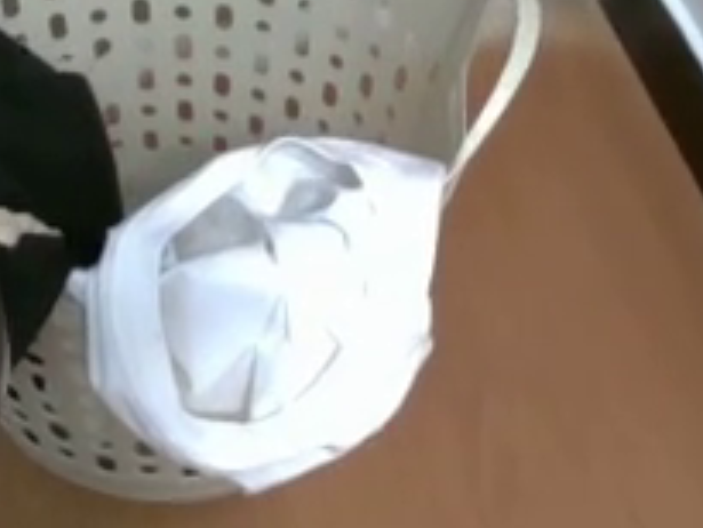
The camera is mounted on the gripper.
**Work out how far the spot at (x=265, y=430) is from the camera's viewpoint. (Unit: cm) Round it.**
about 61 centimetres

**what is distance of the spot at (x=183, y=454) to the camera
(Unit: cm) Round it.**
about 61 centimetres

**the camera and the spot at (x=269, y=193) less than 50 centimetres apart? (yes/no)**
no

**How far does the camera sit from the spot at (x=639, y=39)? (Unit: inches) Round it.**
about 48 inches

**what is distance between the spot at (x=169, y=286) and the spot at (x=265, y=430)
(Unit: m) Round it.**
about 0.10 metres

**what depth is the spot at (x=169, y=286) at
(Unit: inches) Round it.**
about 23 inches

